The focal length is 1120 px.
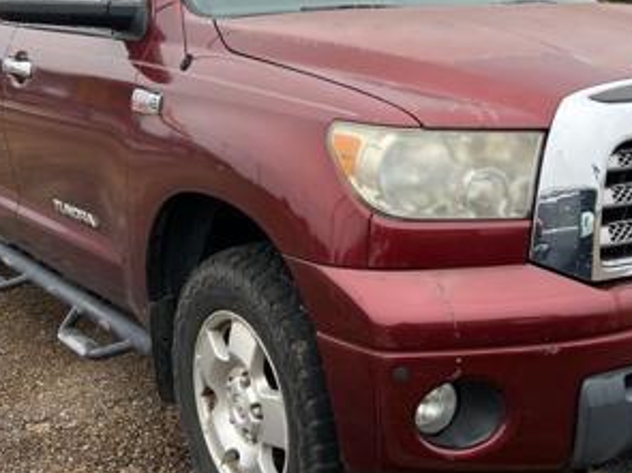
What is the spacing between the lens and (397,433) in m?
2.38

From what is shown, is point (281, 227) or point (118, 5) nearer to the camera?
point (281, 227)

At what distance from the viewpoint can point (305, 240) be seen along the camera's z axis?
247 cm

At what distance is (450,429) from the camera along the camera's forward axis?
2.43 metres

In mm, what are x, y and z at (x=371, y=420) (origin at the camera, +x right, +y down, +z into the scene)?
(119, 389, 2399)

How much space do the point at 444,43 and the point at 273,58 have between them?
0.43m

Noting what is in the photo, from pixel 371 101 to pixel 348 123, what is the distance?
7 centimetres

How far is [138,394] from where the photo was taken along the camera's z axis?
4158mm

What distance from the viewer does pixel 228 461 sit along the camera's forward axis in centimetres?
300

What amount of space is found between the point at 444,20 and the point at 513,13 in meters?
0.28

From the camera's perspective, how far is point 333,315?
2412mm

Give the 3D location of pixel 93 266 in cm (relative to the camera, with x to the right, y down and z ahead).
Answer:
(-70, 9, 367)

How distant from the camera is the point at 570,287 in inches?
91.6

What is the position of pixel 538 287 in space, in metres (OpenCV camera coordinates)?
(0.46, 0.11, 2.32)

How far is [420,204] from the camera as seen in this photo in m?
2.37

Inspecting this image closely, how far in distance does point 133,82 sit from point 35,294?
263 centimetres

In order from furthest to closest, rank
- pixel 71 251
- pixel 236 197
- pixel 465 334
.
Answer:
pixel 71 251, pixel 236 197, pixel 465 334

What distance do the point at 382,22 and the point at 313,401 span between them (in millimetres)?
1081

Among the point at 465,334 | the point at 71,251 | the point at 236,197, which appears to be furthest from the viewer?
the point at 71,251

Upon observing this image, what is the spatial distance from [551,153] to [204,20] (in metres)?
1.19

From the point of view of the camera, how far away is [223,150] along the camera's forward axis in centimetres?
275

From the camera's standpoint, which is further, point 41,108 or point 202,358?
point 41,108

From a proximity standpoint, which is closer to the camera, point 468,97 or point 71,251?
point 468,97
